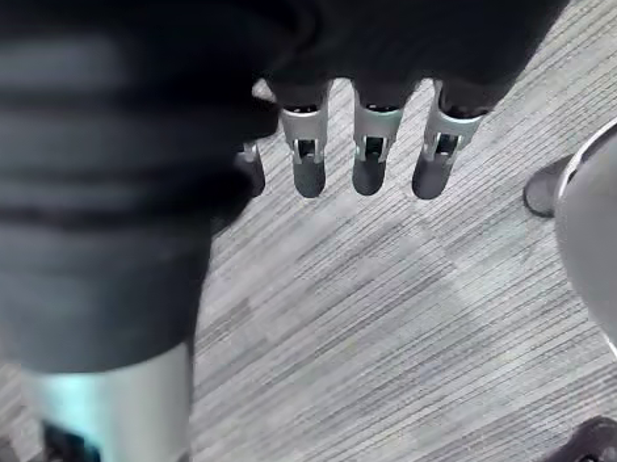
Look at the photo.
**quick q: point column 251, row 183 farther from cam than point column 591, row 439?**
Nope

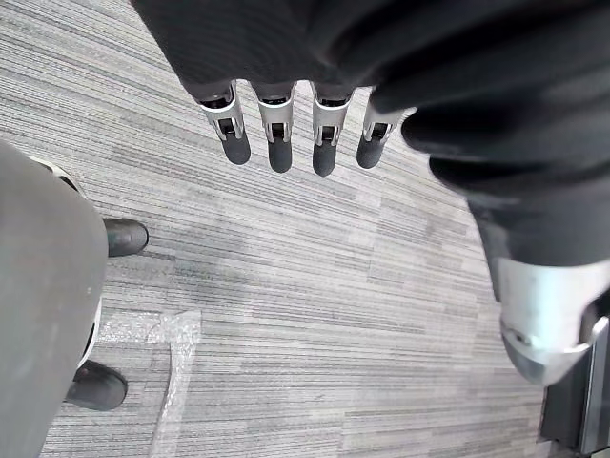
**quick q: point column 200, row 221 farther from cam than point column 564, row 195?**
Yep

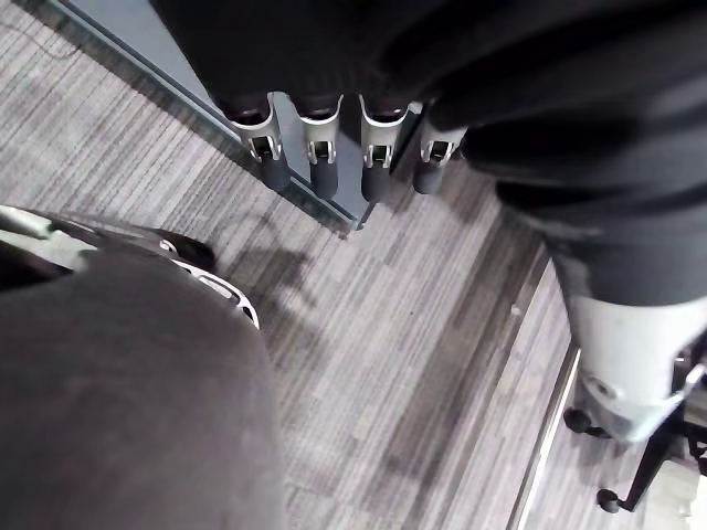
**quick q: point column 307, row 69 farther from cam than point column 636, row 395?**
Nope

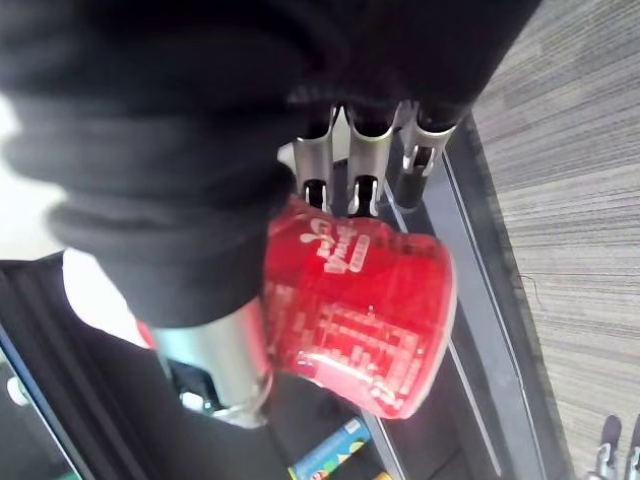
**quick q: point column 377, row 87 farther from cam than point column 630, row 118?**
Nope

